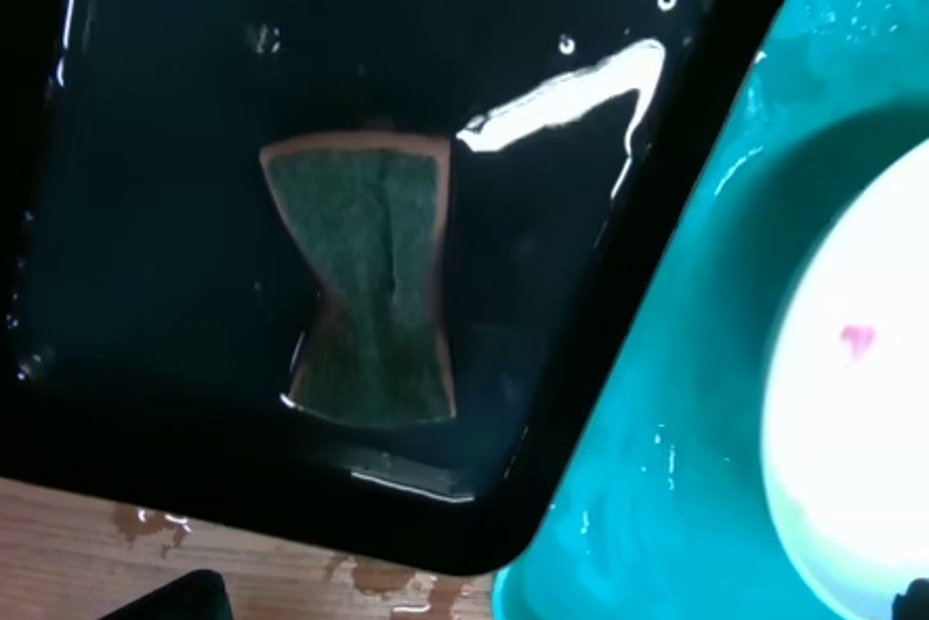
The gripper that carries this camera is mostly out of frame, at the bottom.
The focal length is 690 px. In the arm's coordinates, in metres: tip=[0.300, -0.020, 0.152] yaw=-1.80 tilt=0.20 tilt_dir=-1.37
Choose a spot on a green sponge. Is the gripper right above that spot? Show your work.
Green sponge: pixel (358, 183)
Where the gripper would land: (479, 303)
Error right in the picture ≈ -0.035 m
Error up in the picture ≈ 0.044 m
Picture right, in the arm's axes = (cos(yaw), sin(yaw)) = (cos(-1.80), sin(-1.80)) = (-0.227, -0.974)
Picture up, in the arm's axes = (-sin(yaw), cos(yaw)) = (0.974, -0.227)
Move = error right × picture right + error up × picture up = -0.035 × (-0.227, -0.974) + 0.044 × (0.974, -0.227) = (0.051, 0.024) m
New position = tip + move = (0.300, -0.020) + (0.051, 0.024) = (0.351, 0.004) m
Length of the move = √(0.051² + 0.024²) = 0.056 m
Lined up (within 0.02 m)? 0.056 ≥ 0.02, so no
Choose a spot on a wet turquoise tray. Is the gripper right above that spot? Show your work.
Wet turquoise tray: pixel (656, 604)
Where the gripper would land: (479, 303)
Error right in the picture ≈ 0.074 m
Error up in the picture ≈ -0.144 m
Picture right, in the arm's axes = (cos(yaw), sin(yaw)) = (cos(-1.80), sin(-1.80)) = (-0.227, -0.974)
Picture up, in the arm's axes = (-sin(yaw), cos(yaw)) = (0.974, -0.227)
Move = error right × picture right + error up × picture up = 0.074 × (-0.227, -0.974) + (-0.144) × (0.974, -0.227) = (-0.157, -0.039) m
New position = tip + move = (0.300, -0.020) + (-0.157, -0.039) = (0.143, -0.059) m
Length of the move = √((-0.157)² + (-0.039)²) = 0.162 m
Lined up (within 0.02 m)? 0.162 ≥ 0.02, so no
